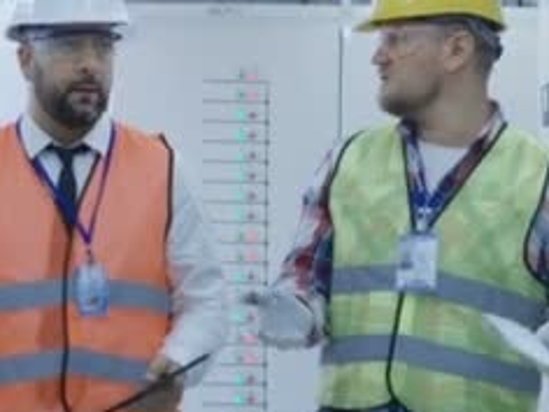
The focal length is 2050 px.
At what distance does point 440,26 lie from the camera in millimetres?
3439

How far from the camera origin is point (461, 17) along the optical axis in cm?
345

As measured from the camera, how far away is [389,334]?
3.31 meters

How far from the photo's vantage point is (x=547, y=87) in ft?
20.7

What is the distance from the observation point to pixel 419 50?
11.2 ft

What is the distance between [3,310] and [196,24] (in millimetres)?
3769

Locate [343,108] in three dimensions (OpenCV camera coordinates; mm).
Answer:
(239, -340, 7142)

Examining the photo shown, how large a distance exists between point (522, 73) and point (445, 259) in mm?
3868

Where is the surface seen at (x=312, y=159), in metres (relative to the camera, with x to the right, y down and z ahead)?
(0.13, -0.16, 7.09)

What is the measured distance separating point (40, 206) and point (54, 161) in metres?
0.10

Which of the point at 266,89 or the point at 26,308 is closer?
the point at 26,308

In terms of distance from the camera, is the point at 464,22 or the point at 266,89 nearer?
the point at 464,22

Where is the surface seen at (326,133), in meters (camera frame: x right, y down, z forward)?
(0.18, -0.25, 7.14)

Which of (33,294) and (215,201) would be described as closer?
(33,294)

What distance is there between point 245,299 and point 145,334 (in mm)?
260

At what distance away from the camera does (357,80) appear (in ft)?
23.5

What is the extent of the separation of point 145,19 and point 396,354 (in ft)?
13.2

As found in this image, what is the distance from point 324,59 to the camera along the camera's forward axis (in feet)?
23.5

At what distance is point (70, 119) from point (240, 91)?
3628 millimetres

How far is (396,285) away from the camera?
332 centimetres

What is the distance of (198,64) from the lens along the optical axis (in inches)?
281
